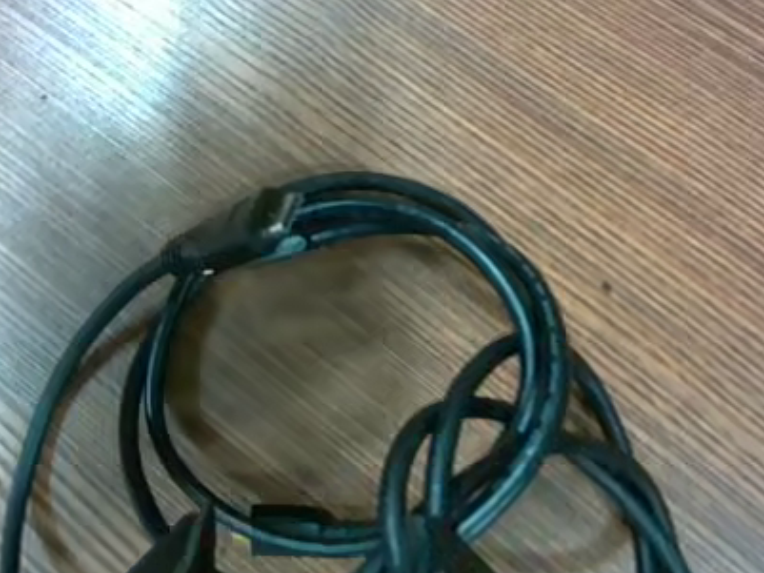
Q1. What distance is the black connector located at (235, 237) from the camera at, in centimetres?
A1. About 18 centimetres.

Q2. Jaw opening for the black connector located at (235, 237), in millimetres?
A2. About 17 millimetres.

